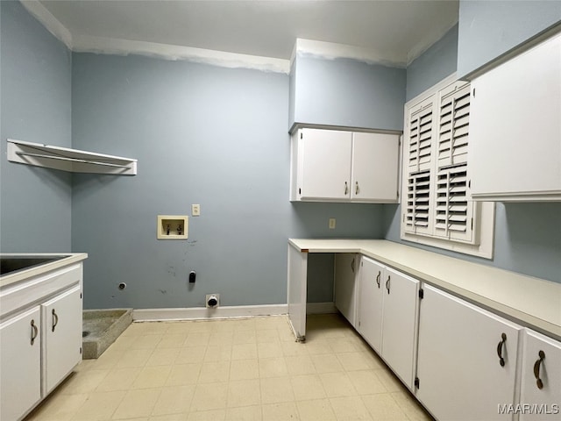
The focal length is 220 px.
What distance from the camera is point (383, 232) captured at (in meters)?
2.71

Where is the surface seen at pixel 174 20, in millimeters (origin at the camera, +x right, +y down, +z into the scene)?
(-931, -1673, 1979)

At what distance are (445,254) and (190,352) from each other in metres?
2.27

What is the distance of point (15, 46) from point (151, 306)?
7.87 feet

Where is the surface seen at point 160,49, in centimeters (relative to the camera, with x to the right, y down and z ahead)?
(-122, -165, 229)

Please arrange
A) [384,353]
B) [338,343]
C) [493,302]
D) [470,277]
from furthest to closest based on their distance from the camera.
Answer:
1. [338,343]
2. [384,353]
3. [470,277]
4. [493,302]

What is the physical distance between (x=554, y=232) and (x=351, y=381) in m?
1.49

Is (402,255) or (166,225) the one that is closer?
(402,255)

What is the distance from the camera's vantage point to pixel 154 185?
2.34 m

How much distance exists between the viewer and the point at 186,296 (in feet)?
7.88

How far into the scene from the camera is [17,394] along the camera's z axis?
1.13 m

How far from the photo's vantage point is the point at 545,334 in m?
0.77

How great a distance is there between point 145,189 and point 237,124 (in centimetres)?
118

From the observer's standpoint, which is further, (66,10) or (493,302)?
(66,10)

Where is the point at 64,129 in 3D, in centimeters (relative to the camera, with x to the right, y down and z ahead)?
(-205, -77, 213)

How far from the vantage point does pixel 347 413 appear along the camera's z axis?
4.37ft

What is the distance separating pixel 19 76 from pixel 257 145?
6.26 feet

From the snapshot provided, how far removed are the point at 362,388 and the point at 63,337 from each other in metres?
1.98

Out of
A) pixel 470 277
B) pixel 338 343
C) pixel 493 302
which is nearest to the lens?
pixel 493 302

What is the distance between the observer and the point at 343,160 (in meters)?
2.33

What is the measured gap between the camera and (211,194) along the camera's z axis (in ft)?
7.94

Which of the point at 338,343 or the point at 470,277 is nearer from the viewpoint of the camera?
the point at 470,277

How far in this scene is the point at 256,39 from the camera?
2195mm
